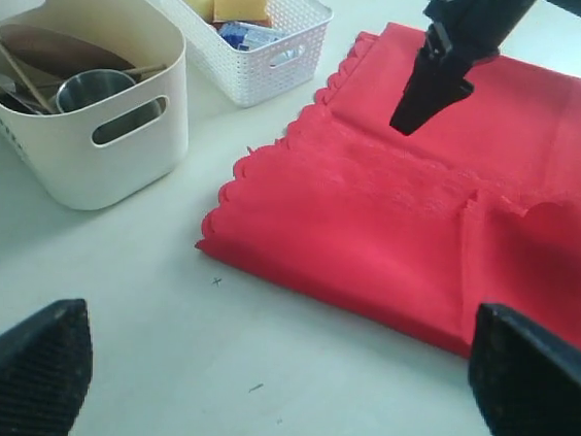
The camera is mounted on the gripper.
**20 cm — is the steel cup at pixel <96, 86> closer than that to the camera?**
nope

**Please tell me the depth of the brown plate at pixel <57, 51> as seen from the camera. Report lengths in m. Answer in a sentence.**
The depth of the brown plate at pixel <57, 51> is 0.504 m.

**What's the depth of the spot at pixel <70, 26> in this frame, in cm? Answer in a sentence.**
The camera sees the spot at pixel <70, 26> at a depth of 59.6 cm.

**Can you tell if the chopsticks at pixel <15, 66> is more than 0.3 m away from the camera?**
yep

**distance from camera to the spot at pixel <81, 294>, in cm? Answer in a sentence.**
The spot at pixel <81, 294> has a depth from the camera of 46.2 cm.

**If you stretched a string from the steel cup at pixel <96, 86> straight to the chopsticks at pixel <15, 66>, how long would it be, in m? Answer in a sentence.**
The estimated distance from the chopsticks at pixel <15, 66> to the steel cup at pixel <96, 86> is 0.096 m.

